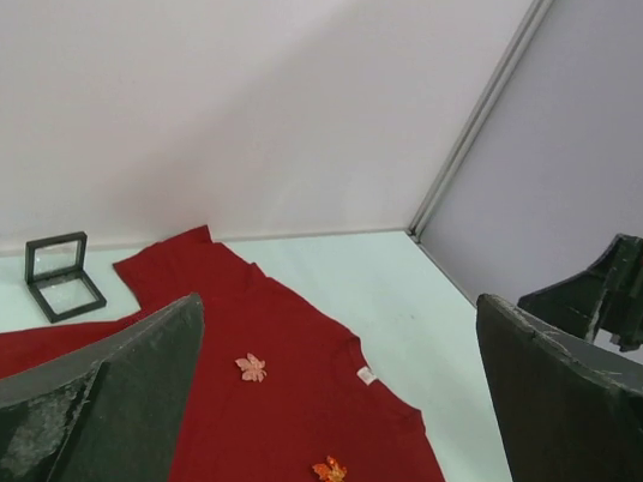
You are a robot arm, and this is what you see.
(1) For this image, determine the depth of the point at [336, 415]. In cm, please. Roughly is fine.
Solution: Depth: 61cm.
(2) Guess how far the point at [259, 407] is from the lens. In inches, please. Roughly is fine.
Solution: Close to 23in.
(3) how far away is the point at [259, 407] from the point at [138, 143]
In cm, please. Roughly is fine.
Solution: Around 39cm, point to point.
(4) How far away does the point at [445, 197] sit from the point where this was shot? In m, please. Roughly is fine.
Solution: The camera is 1.07m from the point at [445, 197].
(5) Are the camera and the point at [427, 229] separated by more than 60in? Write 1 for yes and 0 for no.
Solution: 0
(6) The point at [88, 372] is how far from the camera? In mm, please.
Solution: Close to 89mm.
